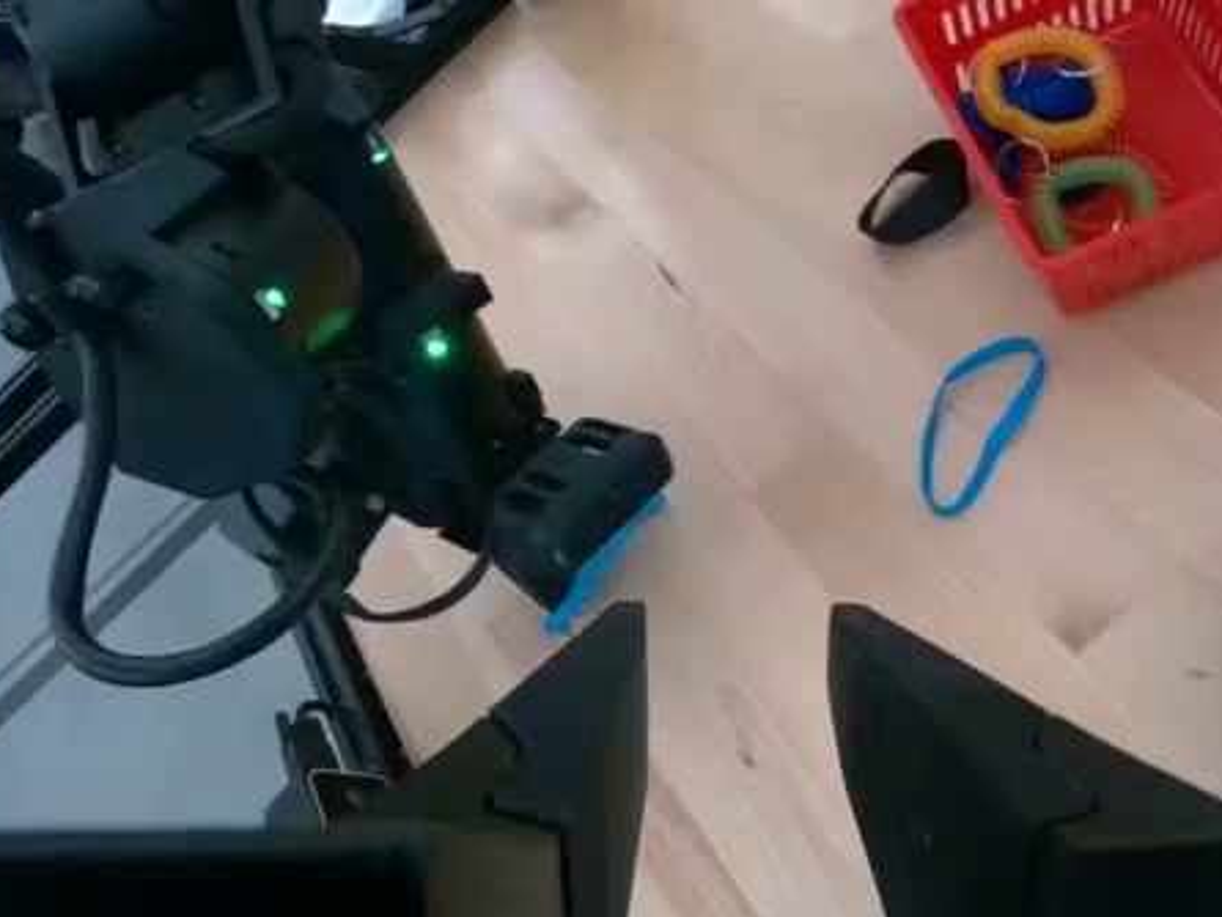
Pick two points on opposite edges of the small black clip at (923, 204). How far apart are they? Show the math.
Real span ≈ 3.2 cm
Endpoints: (895, 170), (942, 227)
Apparent span = sqrt((942 - 895)^2 + (227 - 170)^2) = 74 px
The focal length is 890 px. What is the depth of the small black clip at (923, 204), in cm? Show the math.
Distance from the camera = focal length * real span / apparent span = 890 * 3.2 / 74 = 38.5 cm
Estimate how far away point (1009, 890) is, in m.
0.065
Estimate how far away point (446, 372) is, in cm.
29.8
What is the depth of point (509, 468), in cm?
32.0
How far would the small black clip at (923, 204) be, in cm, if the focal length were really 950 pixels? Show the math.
Distance from the camera = focal length * real span / apparent span = 950 * 3.2 / 74 = 41.1 cm
